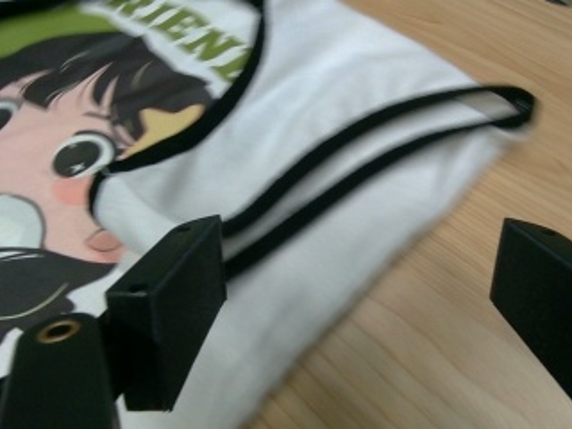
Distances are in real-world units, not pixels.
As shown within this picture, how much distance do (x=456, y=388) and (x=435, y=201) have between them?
70mm

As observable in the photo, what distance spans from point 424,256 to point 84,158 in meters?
0.143

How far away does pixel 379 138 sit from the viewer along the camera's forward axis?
0.172 m

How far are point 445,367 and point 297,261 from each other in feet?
0.202

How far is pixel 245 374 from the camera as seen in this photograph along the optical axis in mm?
120

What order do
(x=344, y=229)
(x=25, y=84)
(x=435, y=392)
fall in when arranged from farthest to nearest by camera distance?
(x=25, y=84) → (x=344, y=229) → (x=435, y=392)

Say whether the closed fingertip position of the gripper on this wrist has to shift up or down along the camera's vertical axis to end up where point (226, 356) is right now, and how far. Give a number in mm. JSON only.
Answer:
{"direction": "down", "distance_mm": 36}

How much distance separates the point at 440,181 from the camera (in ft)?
0.516

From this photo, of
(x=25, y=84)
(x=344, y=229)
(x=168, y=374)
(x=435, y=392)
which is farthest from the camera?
(x=25, y=84)

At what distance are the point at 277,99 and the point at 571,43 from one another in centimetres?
18.9

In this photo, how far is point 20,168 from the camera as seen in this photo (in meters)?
0.164

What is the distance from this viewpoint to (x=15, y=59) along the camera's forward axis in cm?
19.9

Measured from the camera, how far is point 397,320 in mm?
132

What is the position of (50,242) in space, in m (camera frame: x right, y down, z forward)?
(-0.084, 0.010, 0.146)

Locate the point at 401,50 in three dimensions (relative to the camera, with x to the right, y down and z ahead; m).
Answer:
(0.061, -0.086, 0.198)

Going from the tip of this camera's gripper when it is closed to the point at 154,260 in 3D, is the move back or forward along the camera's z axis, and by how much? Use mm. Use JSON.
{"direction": "back", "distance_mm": 35}

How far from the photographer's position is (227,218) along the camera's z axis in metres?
0.150

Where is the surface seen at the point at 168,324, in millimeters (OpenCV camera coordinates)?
(-20, 19, 70)

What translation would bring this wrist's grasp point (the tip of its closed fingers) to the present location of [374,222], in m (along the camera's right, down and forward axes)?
(0.015, -0.005, 0.037)

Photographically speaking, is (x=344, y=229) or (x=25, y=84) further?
(x=25, y=84)

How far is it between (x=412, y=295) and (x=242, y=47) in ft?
0.499

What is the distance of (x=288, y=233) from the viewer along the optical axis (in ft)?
0.481

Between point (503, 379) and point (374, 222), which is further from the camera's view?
point (374, 222)

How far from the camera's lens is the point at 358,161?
0.543 feet

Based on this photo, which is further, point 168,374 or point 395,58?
point 395,58

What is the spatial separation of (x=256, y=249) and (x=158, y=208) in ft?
0.133

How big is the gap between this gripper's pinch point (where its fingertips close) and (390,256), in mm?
38
